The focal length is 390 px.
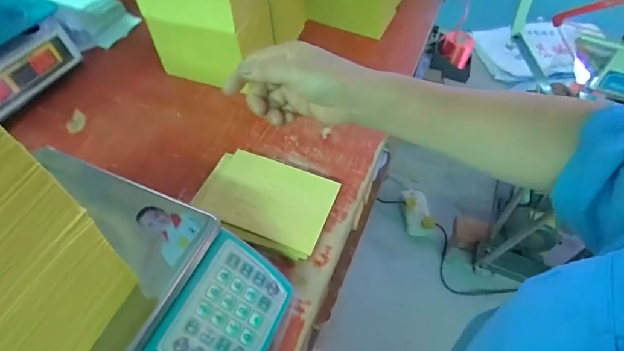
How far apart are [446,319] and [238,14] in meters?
1.150

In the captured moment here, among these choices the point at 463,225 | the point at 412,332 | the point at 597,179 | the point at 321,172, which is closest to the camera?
the point at 597,179

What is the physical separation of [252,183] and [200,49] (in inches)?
9.60

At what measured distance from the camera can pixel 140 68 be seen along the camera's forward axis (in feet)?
2.228

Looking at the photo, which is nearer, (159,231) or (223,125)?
(159,231)

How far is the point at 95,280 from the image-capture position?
30.0cm

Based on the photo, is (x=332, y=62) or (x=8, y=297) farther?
(x=332, y=62)

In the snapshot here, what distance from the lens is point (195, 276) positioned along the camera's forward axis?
0.371 metres

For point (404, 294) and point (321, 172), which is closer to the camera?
point (321, 172)

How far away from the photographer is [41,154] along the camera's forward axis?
0.414m

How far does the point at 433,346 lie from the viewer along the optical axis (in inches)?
50.83

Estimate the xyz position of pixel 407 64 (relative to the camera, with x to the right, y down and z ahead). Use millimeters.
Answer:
(271, -314, 1107)

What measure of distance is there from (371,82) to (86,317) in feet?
1.004

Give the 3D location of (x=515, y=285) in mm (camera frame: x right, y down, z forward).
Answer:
(710, 384, 1362)

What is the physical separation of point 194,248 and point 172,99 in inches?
13.28

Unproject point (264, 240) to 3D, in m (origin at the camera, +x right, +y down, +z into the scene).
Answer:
(-0.059, 0.079, 0.477)

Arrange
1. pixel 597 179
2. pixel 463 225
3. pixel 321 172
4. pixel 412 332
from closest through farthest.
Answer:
pixel 597 179
pixel 321 172
pixel 412 332
pixel 463 225

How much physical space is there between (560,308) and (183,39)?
22.96 inches

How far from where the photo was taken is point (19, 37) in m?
0.590

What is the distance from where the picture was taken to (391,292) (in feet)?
4.407

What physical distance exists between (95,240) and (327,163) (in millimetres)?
342

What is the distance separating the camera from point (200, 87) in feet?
2.127

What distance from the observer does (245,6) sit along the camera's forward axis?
0.732 meters
